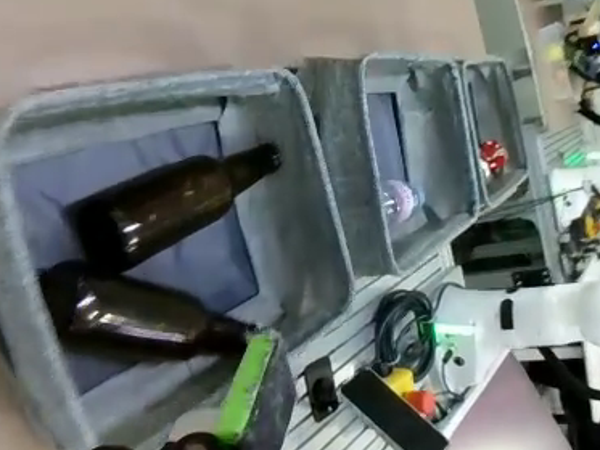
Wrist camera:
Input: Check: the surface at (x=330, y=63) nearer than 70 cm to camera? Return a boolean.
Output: true
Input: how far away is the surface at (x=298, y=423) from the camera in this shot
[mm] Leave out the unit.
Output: 770
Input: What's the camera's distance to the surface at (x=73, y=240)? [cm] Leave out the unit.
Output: 39.3
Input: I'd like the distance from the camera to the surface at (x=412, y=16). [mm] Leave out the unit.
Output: 876
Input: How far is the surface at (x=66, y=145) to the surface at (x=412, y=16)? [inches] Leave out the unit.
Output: 25.9
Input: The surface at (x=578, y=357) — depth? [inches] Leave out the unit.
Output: 79.5
